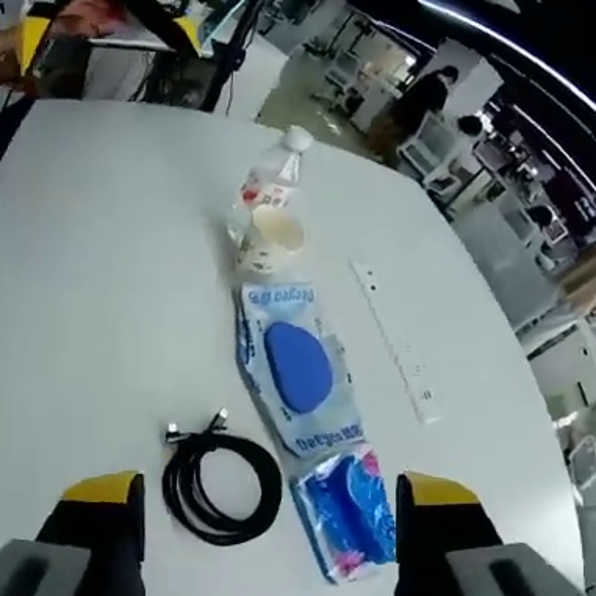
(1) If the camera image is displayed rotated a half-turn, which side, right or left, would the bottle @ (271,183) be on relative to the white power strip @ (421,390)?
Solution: Right.
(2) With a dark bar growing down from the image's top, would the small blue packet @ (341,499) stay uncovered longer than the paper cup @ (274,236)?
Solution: Yes.
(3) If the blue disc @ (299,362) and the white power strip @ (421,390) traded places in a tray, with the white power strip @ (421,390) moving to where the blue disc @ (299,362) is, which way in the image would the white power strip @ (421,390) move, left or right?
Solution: Left.
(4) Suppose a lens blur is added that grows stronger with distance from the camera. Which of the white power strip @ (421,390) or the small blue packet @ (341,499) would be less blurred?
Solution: The small blue packet.
